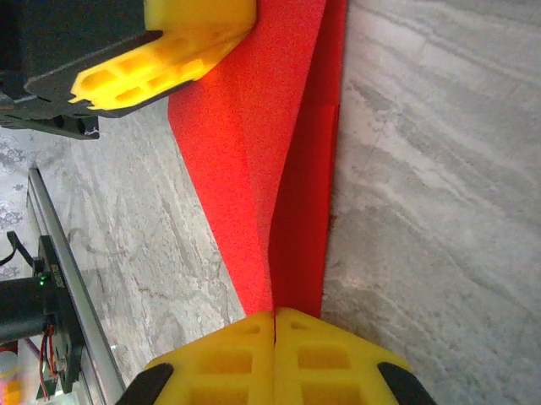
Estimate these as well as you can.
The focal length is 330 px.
How far is the red paper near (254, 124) from where the fingertips are?

6.2 cm.

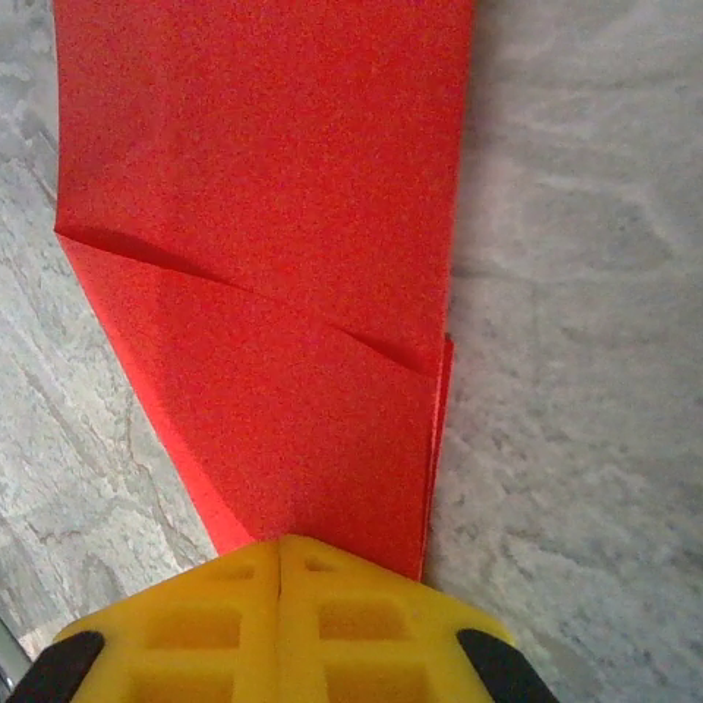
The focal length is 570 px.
How far is the red paper sheet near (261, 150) from where the fingertips are?

6.5 cm.

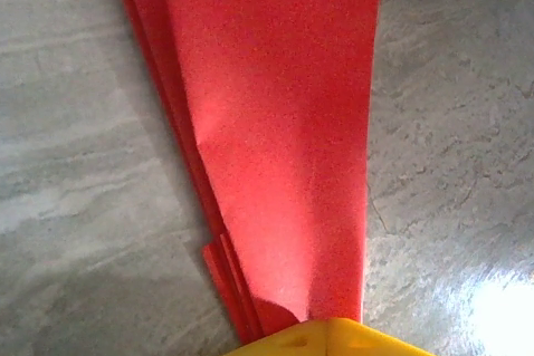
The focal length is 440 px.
How far is the red paper sheet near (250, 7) from where the fingertips are?

6.8 cm.

